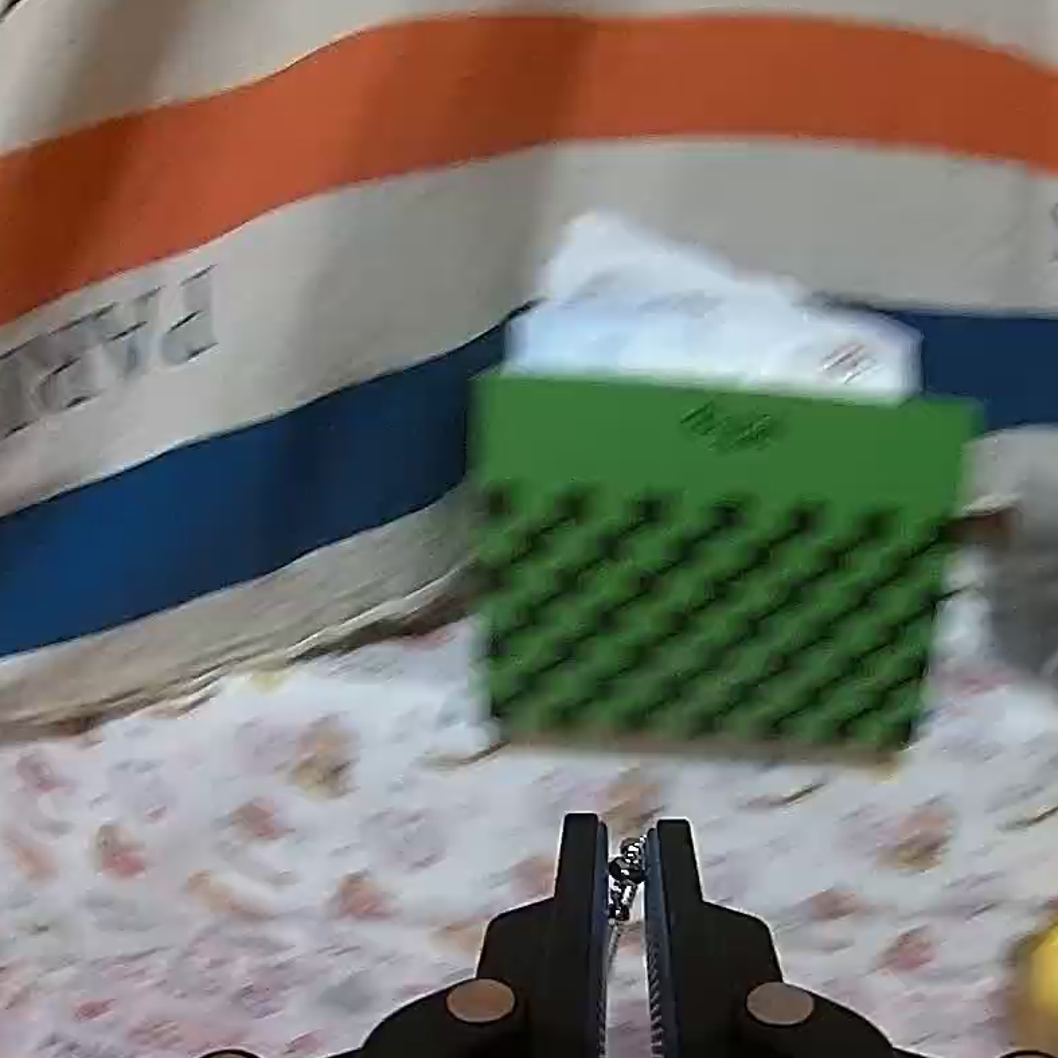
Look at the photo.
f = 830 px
Input: What's the camera's distance to the green checkered tissue box near (697,558)?
Output: 28.2 cm, roughly.
Input: How wide should I open the fingers to get around the green checkered tissue box near (697,558)?
Output: Best guess: 16.6 cm.
Input: Depth reading at the striped towel near (98,145)?
Output: The striped towel near (98,145) sits about 22.3 cm away.
